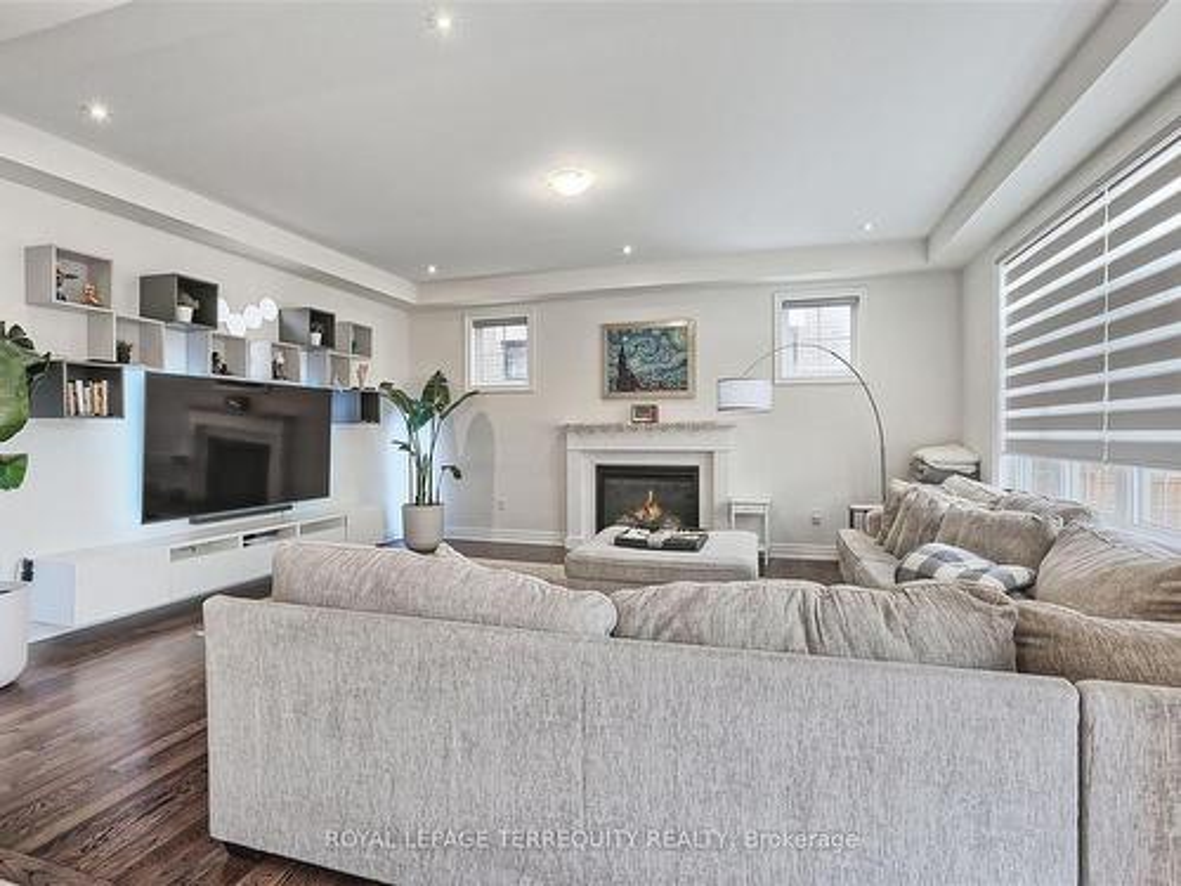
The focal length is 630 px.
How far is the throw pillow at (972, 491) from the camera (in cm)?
387.7
